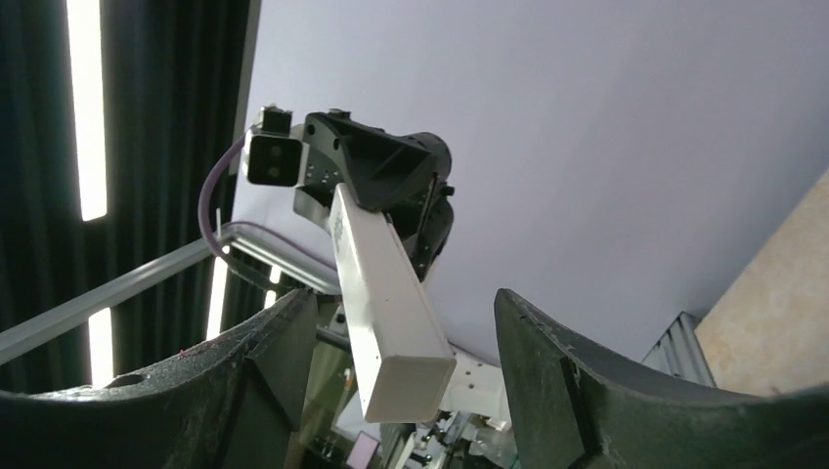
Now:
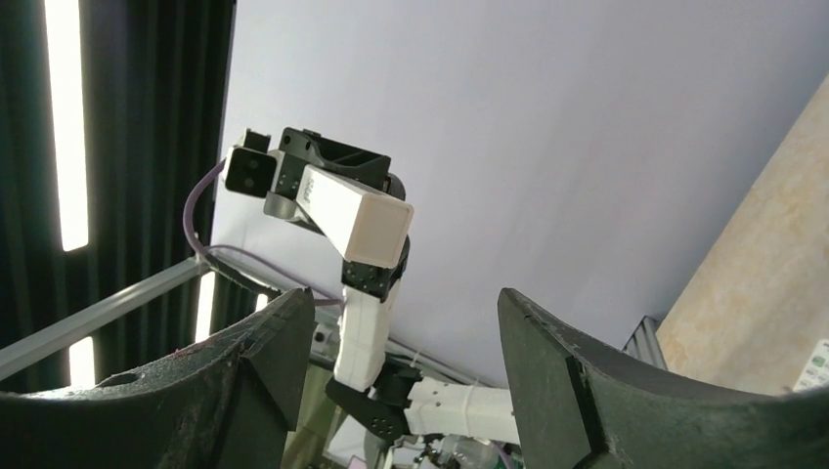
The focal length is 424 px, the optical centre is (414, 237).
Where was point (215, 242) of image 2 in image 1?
[236, 219]
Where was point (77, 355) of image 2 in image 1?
[95, 328]
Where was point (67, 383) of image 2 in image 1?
[87, 353]
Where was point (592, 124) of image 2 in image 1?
[640, 108]
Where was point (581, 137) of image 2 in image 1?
[626, 121]
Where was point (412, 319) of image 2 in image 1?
[435, 306]
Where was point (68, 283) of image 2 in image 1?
[88, 258]
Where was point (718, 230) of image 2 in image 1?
[770, 225]
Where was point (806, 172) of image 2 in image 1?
out of view
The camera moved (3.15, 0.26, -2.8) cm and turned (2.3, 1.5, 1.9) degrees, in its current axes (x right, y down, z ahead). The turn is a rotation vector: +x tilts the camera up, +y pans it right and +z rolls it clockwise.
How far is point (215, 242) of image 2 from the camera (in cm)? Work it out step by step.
In image 1: (236, 219)
Lens distortion: small
Without the rotation = (236, 219) rotated by (-2.3, -1.5, -1.9) degrees = (223, 242)
Disparity in x = 223 - 215 = 8 px, too small to triangulate
Estimated depth: about 103.4 cm
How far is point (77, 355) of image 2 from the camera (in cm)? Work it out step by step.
In image 1: (95, 328)
Lens distortion: small
Without the rotation = (95, 328) rotated by (-2.3, -1.5, -1.9) degrees = (77, 359)
Disparity in y = 359 - 355 = 4 px, too small to triangulate
Estimated depth: about 223.3 cm
